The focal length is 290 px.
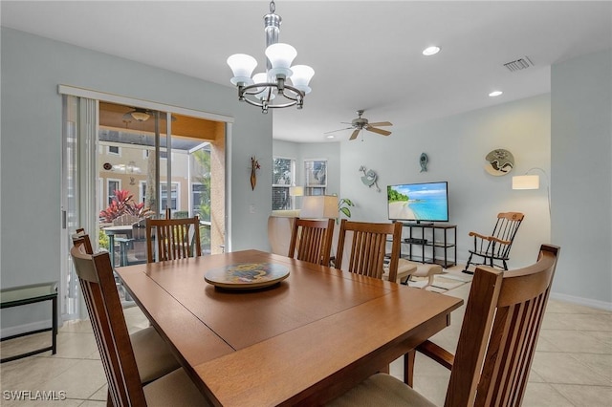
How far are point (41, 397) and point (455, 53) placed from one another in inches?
171

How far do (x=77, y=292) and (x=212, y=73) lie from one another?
2.74 m

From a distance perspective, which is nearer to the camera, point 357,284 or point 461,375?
point 461,375

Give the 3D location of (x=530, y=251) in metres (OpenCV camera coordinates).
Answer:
(3.44, 0.74, 4.39)

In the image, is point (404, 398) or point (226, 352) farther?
point (404, 398)

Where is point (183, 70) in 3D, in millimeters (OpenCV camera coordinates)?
(-1434, -1556, 3342)

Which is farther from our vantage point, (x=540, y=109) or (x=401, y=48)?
(x=540, y=109)

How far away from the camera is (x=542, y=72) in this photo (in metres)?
3.46

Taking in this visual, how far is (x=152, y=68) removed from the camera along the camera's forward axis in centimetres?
324

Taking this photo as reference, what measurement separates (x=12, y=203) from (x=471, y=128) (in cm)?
616

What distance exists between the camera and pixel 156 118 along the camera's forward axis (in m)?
3.38

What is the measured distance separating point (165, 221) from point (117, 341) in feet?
5.50

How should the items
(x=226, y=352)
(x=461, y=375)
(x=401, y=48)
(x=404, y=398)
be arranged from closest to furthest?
1. (x=461, y=375)
2. (x=226, y=352)
3. (x=404, y=398)
4. (x=401, y=48)

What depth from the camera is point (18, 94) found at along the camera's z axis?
253 centimetres

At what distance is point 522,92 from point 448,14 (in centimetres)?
263

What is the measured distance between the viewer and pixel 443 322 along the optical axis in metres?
1.16

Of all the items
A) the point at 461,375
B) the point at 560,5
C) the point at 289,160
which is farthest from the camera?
the point at 289,160

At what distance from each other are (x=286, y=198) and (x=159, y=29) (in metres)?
5.46

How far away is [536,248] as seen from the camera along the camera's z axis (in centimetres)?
428

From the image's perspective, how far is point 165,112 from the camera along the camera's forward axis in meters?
3.38

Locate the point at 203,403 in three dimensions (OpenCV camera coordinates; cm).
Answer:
(-36, 70, 99)

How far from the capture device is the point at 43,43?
264 cm

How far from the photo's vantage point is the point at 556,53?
2996mm
